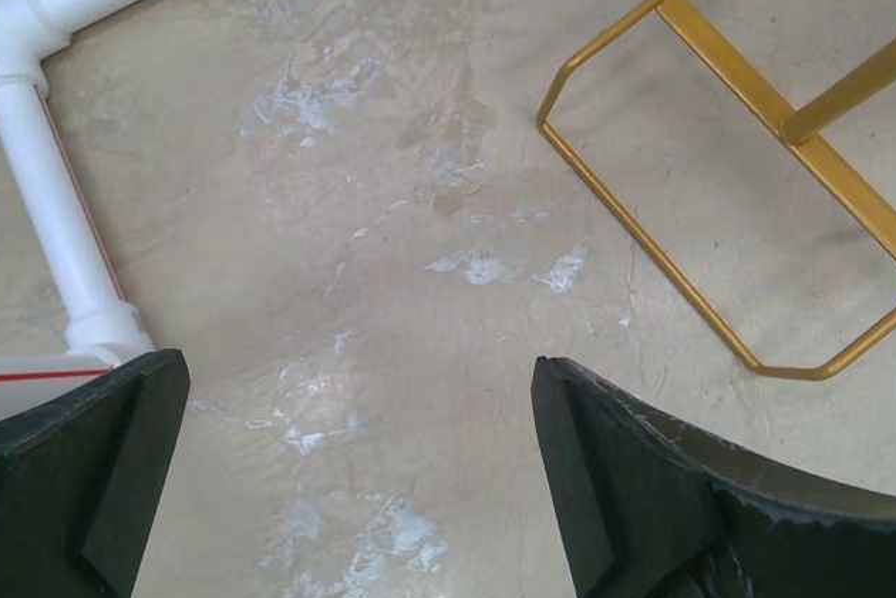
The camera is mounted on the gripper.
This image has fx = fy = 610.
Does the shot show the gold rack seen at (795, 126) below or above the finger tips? above
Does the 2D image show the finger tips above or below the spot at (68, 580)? above
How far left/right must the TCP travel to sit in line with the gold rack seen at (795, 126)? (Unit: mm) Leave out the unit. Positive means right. 158
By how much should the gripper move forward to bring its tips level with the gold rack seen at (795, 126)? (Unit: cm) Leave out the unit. 10.6
